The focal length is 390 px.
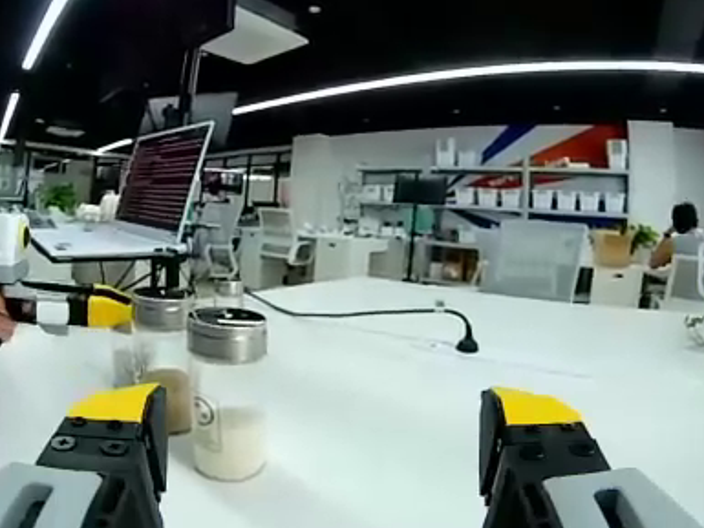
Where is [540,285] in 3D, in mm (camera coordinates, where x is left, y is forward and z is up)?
(-771, 1448, -107)

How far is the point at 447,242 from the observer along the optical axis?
536.4 cm

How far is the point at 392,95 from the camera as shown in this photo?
4950mm

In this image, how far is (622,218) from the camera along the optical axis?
3.947 meters

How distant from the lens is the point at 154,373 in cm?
26.5

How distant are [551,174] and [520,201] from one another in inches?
22.91

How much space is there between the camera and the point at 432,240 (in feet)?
17.410

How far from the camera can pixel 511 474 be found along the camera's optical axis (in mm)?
73

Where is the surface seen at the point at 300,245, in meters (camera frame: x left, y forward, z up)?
(0.532, 3.985, 0.188)

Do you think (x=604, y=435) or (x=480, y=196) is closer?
(x=604, y=435)

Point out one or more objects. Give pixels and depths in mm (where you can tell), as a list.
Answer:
- white worktop (366, 494): 244 mm
- long light strip (476, 73)

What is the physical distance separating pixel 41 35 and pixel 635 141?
22.337 feet

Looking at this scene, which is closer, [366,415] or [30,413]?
[30,413]

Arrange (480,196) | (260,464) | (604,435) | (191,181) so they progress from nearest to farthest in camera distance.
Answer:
(260,464) → (604,435) → (191,181) → (480,196)

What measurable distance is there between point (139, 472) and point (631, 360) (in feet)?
2.228

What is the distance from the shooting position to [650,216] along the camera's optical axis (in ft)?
12.344

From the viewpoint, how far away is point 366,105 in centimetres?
524.1

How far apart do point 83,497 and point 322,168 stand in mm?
5974
